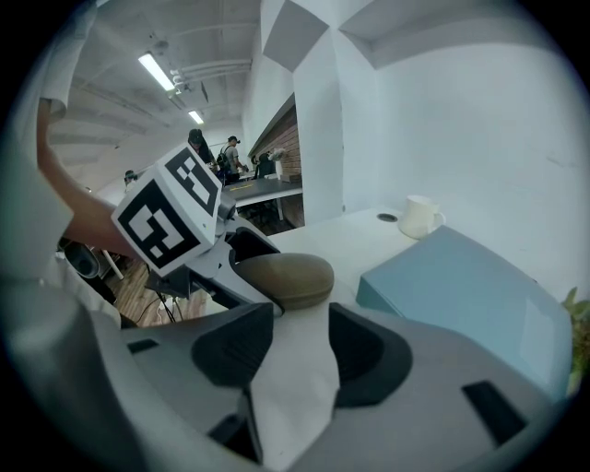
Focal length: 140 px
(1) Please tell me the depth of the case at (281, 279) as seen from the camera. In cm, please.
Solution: ~15.6 cm
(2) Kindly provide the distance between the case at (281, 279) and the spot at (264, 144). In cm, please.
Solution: ~291.3 cm
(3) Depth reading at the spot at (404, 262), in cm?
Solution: ~15.5 cm
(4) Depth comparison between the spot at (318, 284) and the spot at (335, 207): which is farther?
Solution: The spot at (335, 207)
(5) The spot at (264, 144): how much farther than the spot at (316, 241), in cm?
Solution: ~200.8 cm
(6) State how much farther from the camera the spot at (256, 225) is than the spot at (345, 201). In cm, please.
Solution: ~181.2 cm
